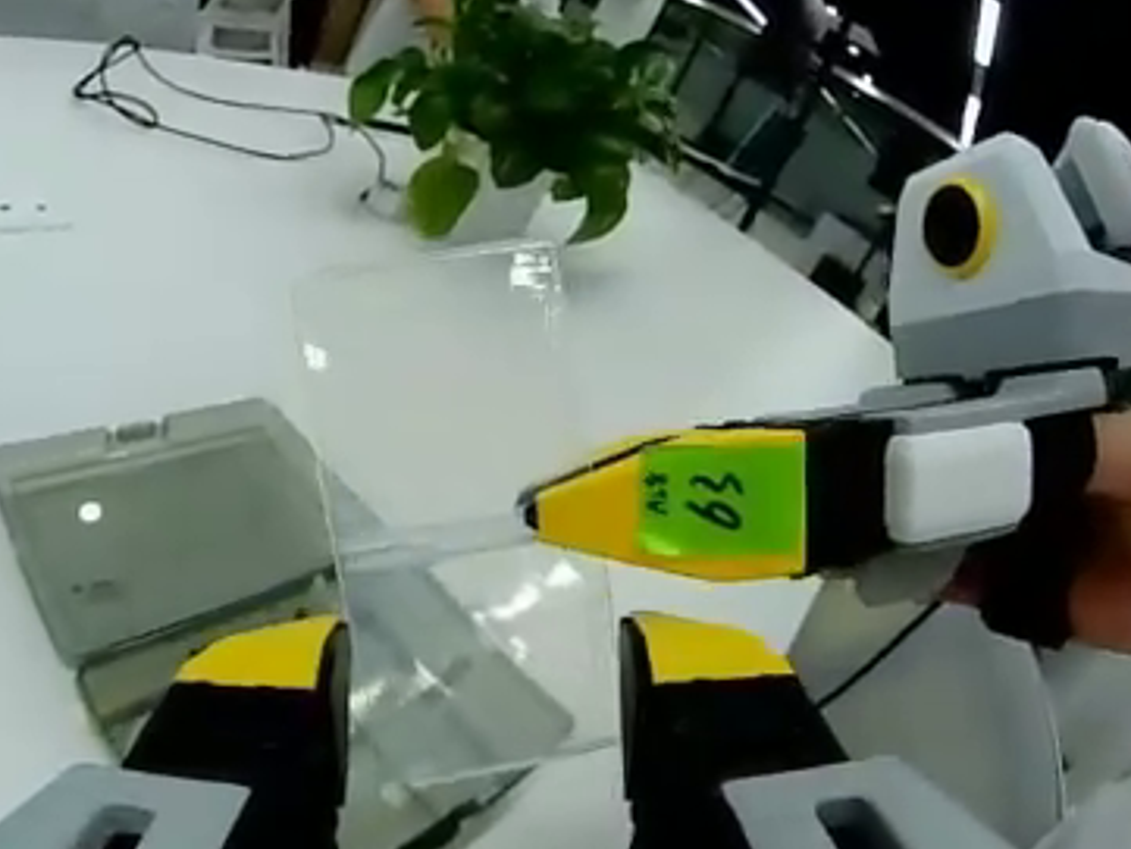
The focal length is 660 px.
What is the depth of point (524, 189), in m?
0.708
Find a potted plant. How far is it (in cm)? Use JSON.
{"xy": [537, 108], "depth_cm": 61.4}
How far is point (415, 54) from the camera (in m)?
0.679
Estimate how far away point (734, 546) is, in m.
0.102
